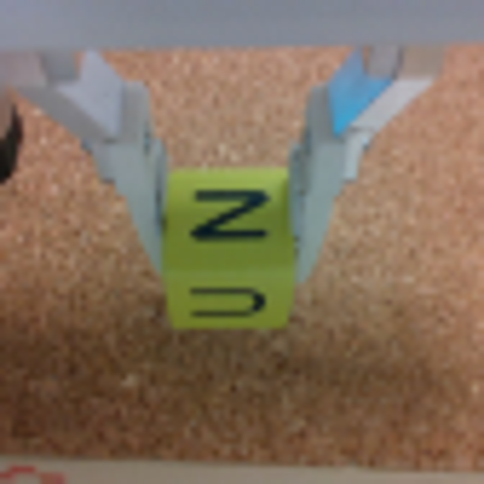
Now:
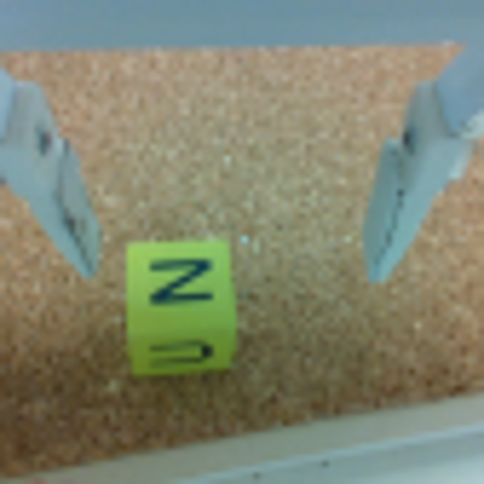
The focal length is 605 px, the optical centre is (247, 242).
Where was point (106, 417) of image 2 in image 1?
[118, 412]
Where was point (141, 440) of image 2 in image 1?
[150, 446]
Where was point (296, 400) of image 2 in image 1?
[327, 438]
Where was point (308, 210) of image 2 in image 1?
[370, 239]
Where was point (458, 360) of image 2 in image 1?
out of view
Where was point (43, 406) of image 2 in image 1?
[52, 385]
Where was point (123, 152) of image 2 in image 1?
[188, 144]
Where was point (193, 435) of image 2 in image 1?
[207, 452]
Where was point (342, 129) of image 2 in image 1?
[419, 165]
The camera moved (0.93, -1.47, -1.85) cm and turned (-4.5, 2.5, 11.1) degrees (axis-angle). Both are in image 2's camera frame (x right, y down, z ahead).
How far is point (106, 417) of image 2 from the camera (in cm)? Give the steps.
In image 1: (118, 412)
Lens distortion: small
Corrected for the turn = (118, 412) rotated by (4.5, -2.5, -11.1) degrees = (124, 387)
Parallax in y = 387 − 417 = -30 px
Pixels from centre = 387 − 242 = 145 px
Depth = (focal length × move down − pixels from centre × move ahead) / parallax = (605 × (-1.47) − 145 × (-1.85)) / (-30) = (-889.35 − (-268.25)) / (-30) = -621.1 / (-30) = 20.7 cm
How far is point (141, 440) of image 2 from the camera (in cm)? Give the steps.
In image 1: (150, 446)
Lens distortion: small
Corrected for the turn = (150, 446) rotated by (4.5, -2.5, -11.1) degrees = (162, 413)
Parallax in y = 413 − 440 = -27 px
Pixels from centre = 413 − 242 = 171 px
Depth = (focal length × move down − pixels from centre × move ahead) / parallax = (605 × (-1.47) − 171 × (-1.85)) / (-27) = (-889.35 − (-316.35)) / (-27) = -573 / (-27) = 21.2 cm
